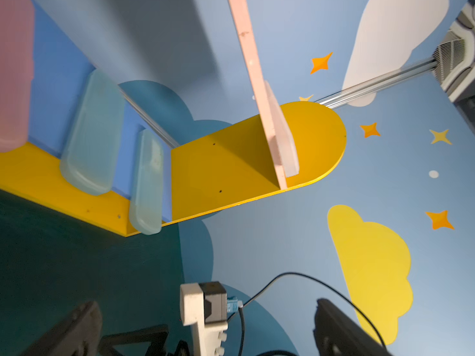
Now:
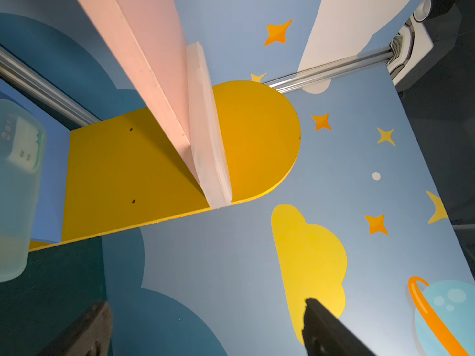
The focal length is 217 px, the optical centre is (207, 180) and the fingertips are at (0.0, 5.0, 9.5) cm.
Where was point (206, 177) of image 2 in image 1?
[284, 152]
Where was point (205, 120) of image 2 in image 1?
[282, 120]
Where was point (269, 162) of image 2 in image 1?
[322, 154]
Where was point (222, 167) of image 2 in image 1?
[294, 148]
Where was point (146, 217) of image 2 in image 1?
[231, 201]
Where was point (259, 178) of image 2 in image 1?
[316, 165]
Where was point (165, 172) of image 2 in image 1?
[242, 169]
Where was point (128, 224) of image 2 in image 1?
[218, 206]
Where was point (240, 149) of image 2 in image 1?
[298, 148]
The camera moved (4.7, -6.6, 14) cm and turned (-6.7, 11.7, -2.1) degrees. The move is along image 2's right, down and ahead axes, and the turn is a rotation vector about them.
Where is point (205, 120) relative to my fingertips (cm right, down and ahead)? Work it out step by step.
Same point in image 1: (282, 120)
Lens distortion: small
Corrected for the turn = (282, 120) rotated by (6.7, -11.7, 2.1) degrees = (239, 97)
Disparity in x = 239 - 205 = 34 px
Pixels from centre = 239 - 207 = 32 px
Depth = (focal length · move right - pixels from centre · move ahead) / disparity = (217 · 4.7 - 32 · 14) / 34 = (1019.9 - 448) / 34 = 571.9 / 34 = 16.8 cm
Right of the camera ≈ -0.1 cm
Down from the camera ≈ -4.3 cm
From the fingertips = (right, down, depth) - fingertips = (-0.1, -4.3, 16.8) - (0.0, 5.0, 9.5) = (-0.1, -9.3, 7.3) cm
Would the fingertips close on that exact spot? no
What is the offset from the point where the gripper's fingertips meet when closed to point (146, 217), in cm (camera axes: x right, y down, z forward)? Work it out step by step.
Same point in image 1: (231, 201)
Lens distortion: small
Corrected for the turn = (231, 201) rotated by (6.7, -11.7, 2.1) degrees = (186, 176)
Disparity in y = 176 - 217 = -41 px
Pixels from centre = 176 - 180 = -4 px
Depth = (focal length · move down - pixels from centre · move ahead) / disparity = (217 · (-6.6) - (-4) · 14) / (-41) = (-1432.2 - (-56)) / (-41) = -1376.2 / (-41) = 33.6 cm
Right of the camera ≈ -9.5 cm
Down from the camera ≈ 5.3 cm
From the fingertips = (right, down, depth) - fingertips = (-9.5, 5.3, 33.6) - (0.0, 5.0, 9.5) = (-9.5, 0.3, 24.1) cm
Would the fingertips close on that exact spot? no
